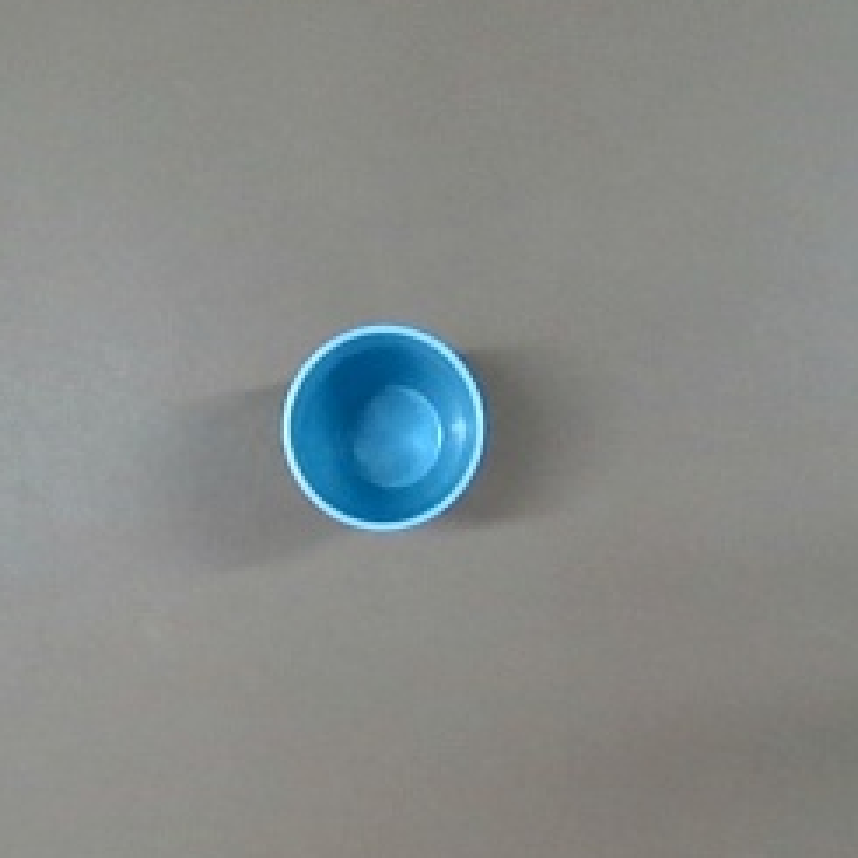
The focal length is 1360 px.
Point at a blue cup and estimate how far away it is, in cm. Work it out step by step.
Location: (386, 407)
Opposite edges: (385, 327), (385, 530)
Apparent span = 530 − 327 = 203 px
Real span ≈ 8.1 cm
Distance = focal length × real span ÷ apparent span = 1360 × 8.1 ÷ 203 = 54.3 cm
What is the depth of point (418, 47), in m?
0.603
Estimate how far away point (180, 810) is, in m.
0.639
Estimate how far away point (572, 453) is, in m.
0.624
